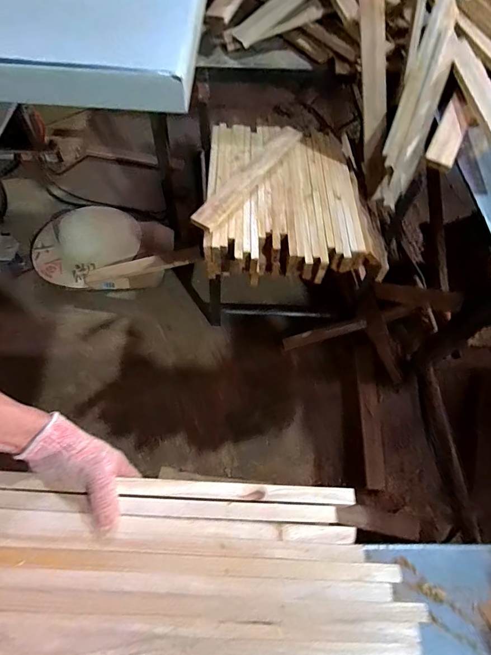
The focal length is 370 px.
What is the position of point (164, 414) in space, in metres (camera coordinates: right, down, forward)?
(-0.276, 0.297, 1.256)

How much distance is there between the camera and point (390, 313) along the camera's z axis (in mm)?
1358

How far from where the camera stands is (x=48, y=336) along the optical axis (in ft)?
4.445

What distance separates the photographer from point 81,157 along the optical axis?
1.747 m

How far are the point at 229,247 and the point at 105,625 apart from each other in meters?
0.735

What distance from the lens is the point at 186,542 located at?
1.404 feet

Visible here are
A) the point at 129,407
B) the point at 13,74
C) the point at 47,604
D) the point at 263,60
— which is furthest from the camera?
the point at 129,407

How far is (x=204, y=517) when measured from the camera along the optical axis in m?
0.441

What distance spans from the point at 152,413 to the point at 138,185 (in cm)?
113.5

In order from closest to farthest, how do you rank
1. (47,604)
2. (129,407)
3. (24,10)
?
1. (47,604)
2. (24,10)
3. (129,407)

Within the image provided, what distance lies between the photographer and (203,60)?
3.380 ft

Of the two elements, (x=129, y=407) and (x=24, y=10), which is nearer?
(x=24, y=10)

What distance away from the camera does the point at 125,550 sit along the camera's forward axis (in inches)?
16.44

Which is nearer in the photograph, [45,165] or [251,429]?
[251,429]

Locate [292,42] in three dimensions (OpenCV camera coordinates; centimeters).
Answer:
(13.5, -81.5, 105.1)

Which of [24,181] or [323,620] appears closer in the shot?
[323,620]

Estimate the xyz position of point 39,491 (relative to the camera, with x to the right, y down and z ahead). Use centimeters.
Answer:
(-24.2, 19.2, 43.1)

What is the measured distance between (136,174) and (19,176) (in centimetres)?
53.1

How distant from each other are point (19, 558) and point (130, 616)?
13.6cm

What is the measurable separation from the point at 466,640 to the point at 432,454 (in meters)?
0.825

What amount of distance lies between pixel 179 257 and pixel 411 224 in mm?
1032

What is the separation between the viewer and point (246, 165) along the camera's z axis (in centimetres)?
99.7

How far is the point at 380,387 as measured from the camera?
1.241 metres
